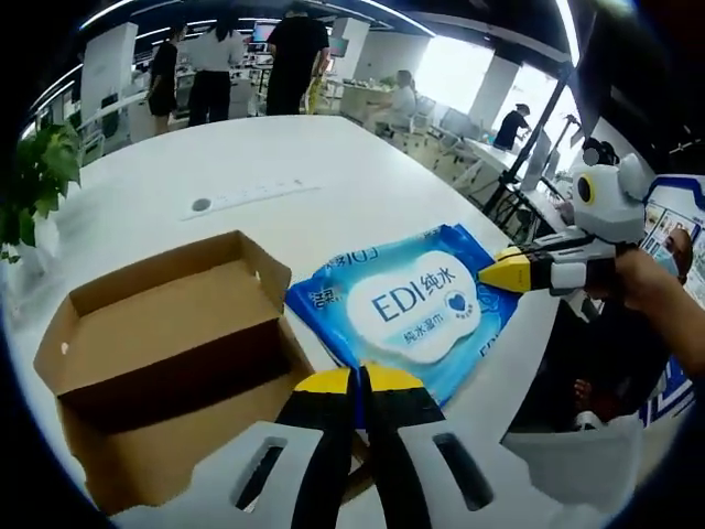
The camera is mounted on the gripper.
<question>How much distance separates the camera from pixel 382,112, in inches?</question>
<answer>Around 100.1 in.</answer>
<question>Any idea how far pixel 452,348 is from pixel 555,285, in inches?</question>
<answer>Straight line: 4.0 in.</answer>
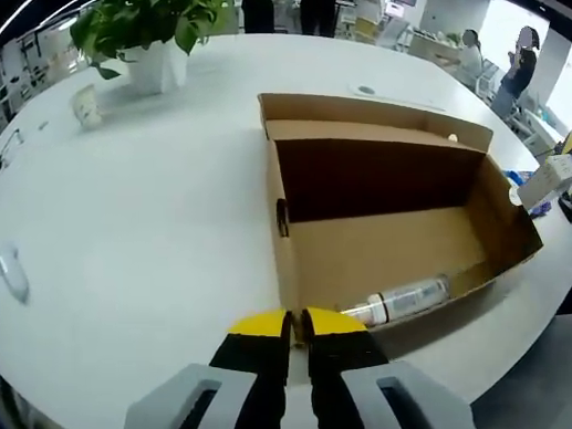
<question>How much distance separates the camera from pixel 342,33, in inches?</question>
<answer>Around 97.9 in.</answer>
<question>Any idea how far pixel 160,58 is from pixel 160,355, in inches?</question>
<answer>Straight line: 19.4 in.</answer>
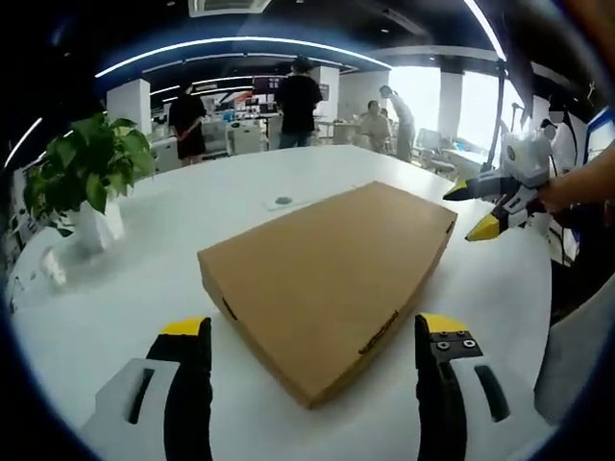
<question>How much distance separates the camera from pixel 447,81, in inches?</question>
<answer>Around 118.8 in.</answer>
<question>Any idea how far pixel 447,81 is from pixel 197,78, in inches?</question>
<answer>Straight line: 261.4 in.</answer>
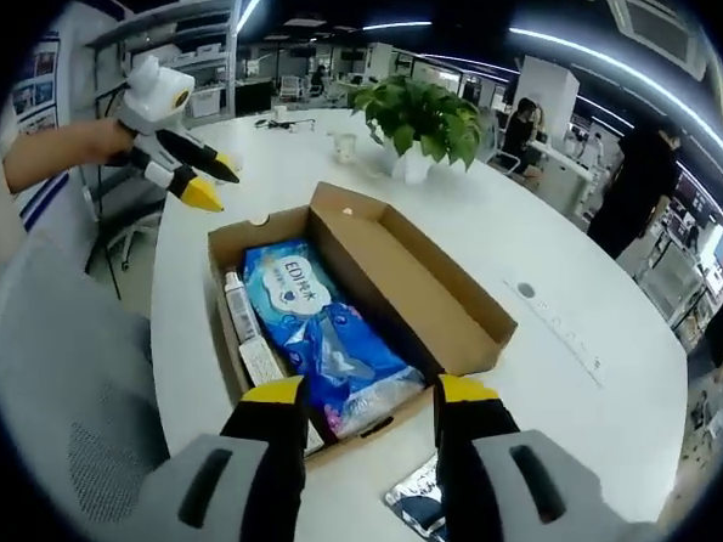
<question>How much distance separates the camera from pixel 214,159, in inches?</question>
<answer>Around 10.1 in.</answer>
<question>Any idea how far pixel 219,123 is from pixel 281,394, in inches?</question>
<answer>Straight line: 64.6 in.</answer>
